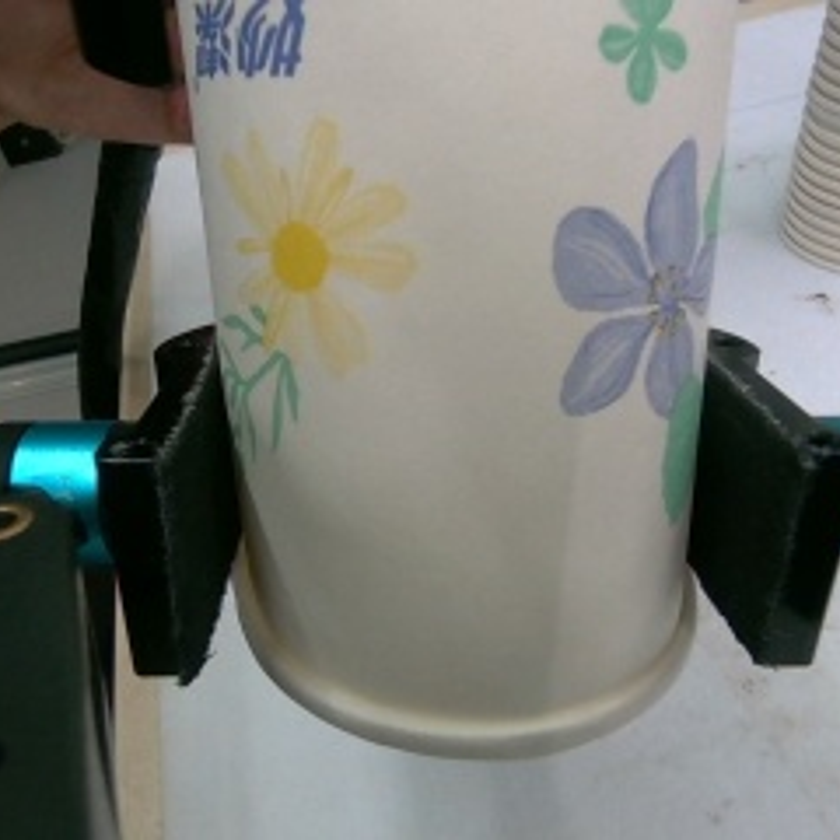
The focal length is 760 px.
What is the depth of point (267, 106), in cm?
7.1
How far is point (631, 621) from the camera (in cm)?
8.5
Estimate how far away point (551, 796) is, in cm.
17.2
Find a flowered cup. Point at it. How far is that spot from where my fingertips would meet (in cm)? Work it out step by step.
Where the fingertips would meet: at (447, 463), depth ≈ 11.2 cm
Flowered cup: at (463, 148), depth ≈ 6.7 cm
Ahead = object depth − fingertip depth = 6.7 − 11.2 = -4.5 cm
Right of the fingertips ≈ -0.2 cm
Down from the fingertips ≈ -3.0 cm
Distance = √(ahead² + right² + down²) = √((-4.5)² + (-0.2)² + (-3.0)²) = 5.4 cm
